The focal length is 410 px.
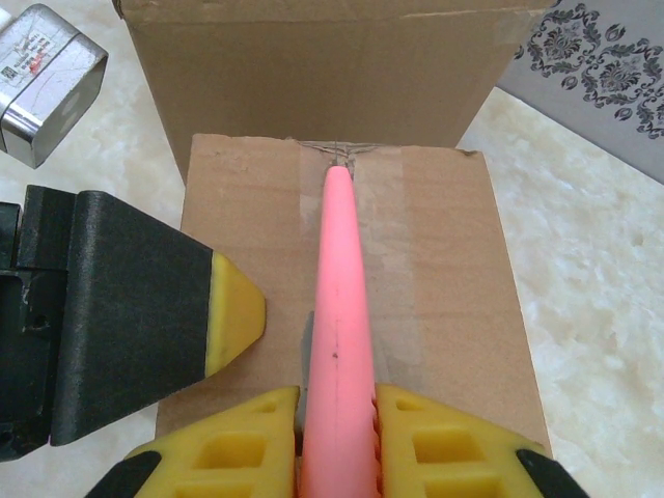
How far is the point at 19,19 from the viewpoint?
0.410ft

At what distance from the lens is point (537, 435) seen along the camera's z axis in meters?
0.14

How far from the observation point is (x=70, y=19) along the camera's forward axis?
15.19 inches

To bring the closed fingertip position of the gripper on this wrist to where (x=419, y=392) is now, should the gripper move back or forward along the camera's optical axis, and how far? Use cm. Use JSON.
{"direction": "forward", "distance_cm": 5.1}

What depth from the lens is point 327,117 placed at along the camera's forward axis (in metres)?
0.27

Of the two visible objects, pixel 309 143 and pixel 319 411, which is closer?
pixel 319 411

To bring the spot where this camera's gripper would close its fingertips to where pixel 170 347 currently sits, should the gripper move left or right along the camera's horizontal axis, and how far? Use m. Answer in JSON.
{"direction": "left", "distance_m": 0.042}

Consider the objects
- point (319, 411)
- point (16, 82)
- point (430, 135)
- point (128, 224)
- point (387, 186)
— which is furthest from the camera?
point (430, 135)

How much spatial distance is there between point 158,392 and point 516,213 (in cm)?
36.1

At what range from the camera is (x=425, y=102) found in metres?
0.29

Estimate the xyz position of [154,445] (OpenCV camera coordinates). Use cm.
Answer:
(-2.9, 3.2, 6.6)

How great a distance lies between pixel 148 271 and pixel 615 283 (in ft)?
1.34

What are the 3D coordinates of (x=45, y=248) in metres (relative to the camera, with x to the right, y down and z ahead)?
(-0.067, -0.001, 0.094)

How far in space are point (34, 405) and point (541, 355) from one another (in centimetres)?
34.4

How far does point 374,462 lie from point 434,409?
0.052ft

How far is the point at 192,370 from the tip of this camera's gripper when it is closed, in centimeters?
4.1

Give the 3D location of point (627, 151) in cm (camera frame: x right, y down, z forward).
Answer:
(30.6, -10.5, 41.9)

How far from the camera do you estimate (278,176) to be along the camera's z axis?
0.551ft

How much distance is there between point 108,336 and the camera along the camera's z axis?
0.09 meters

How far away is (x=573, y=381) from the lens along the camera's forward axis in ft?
1.08

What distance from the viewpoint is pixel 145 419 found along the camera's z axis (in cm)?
27.3

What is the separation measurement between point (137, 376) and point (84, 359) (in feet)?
0.04

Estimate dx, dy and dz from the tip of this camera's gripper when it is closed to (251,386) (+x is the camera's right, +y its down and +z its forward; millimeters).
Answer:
(-28, 10, 44)

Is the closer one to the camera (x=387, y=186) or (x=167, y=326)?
(x=167, y=326)

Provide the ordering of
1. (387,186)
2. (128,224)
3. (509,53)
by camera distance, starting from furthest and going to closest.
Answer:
(509,53) → (387,186) → (128,224)

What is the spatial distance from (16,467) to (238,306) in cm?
24.3

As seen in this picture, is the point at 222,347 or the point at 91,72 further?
the point at 91,72
